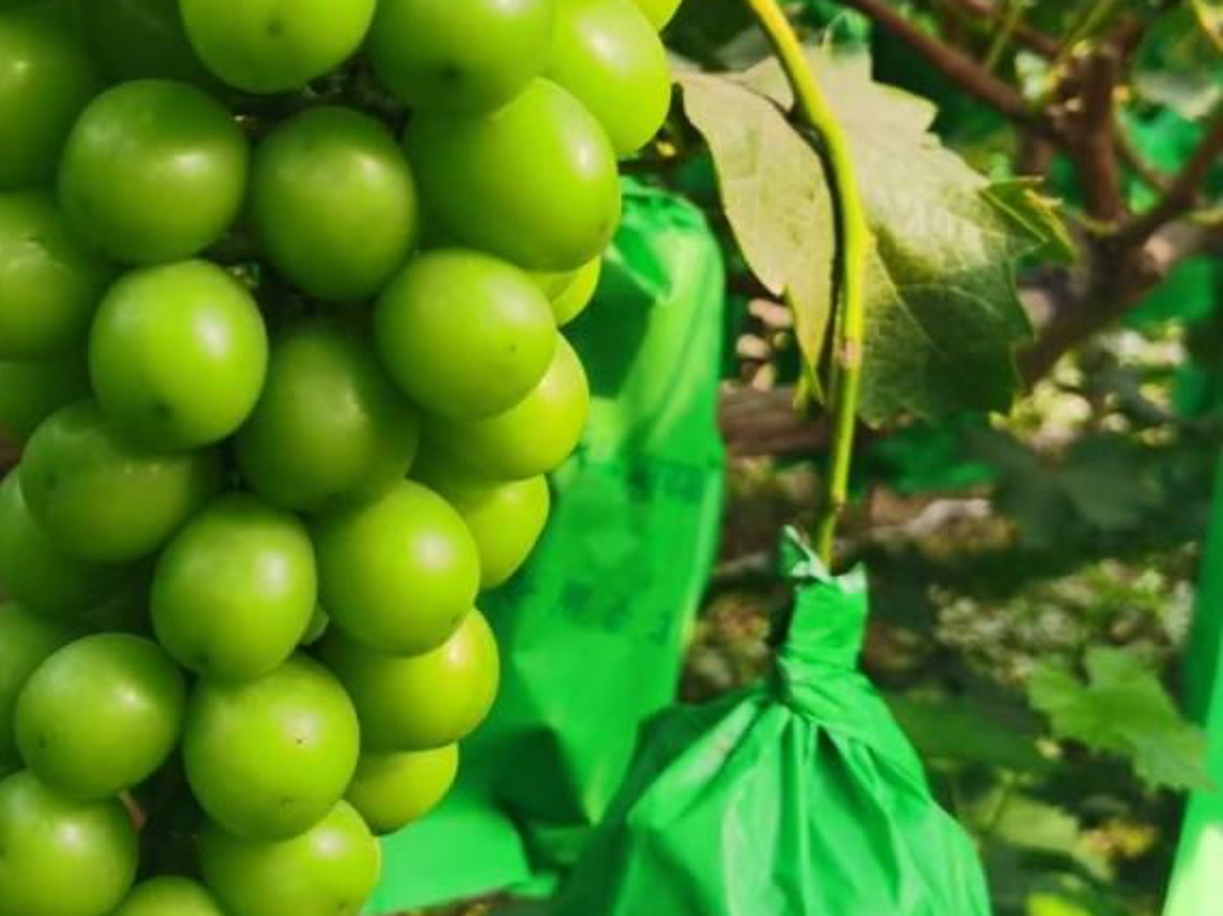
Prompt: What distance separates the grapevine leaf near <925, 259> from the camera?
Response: 19.2 inches

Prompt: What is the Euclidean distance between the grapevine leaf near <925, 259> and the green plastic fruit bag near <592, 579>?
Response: 3.8 inches

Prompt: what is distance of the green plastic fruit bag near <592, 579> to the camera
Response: 21.2 inches

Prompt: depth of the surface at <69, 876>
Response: 13.9 inches

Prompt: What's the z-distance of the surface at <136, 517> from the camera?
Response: 13.8 inches

